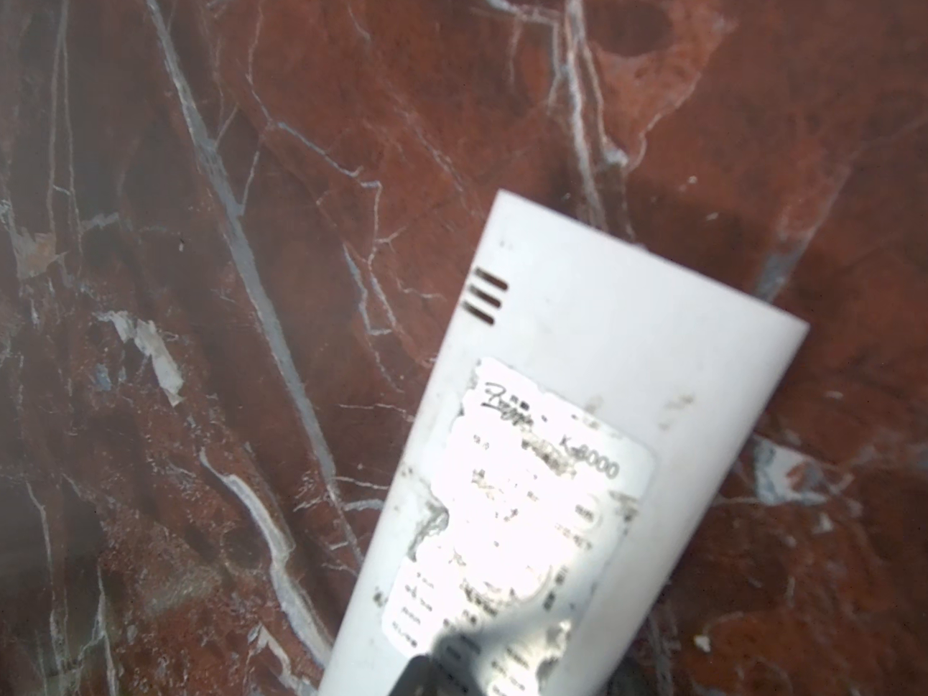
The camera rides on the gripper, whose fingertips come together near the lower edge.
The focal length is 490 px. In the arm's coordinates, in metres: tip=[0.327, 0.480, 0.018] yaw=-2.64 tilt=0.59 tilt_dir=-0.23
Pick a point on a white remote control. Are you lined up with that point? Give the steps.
White remote control: at (555, 384)
Where the gripper would land: (511, 678)
Offset right in the picture ≈ 0.011 m
Offset up in the picture ≈ 0.054 m
Picture right, in the arm's axes = (cos(yaw), sin(yaw)) = (cos(-2.64), sin(-2.64)) = (-0.877, -0.481)
Picture up, in the arm's axes = (-sin(yaw), cos(yaw)) = (0.481, -0.877)
Move = offset right · picture right + offset up · picture up = 0.011 · (-0.877, -0.481) + 0.054 · (0.481, -0.877) = (0.016, -0.053) m
Goal = tip + move = (0.327, 0.480) + (0.016, -0.053) = (0.343, 0.427) m
Length of the move = √(0.016² + (-0.053)²) = 0.055 m
Lined up (within 0.02 m)? 0.055 ≥ 0.02, so no
